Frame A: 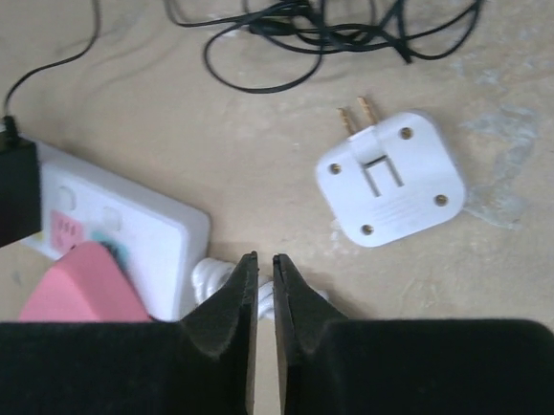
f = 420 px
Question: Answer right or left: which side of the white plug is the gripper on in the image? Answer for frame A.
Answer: left

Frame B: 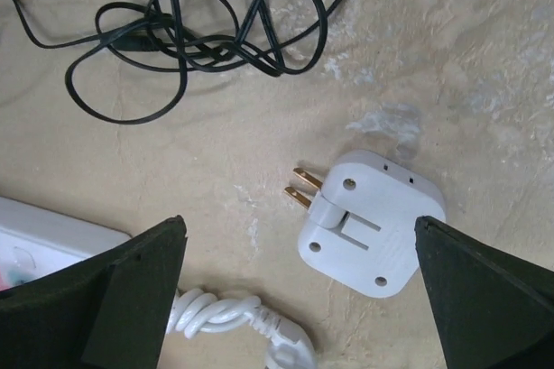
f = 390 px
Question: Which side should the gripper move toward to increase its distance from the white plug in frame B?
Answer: left

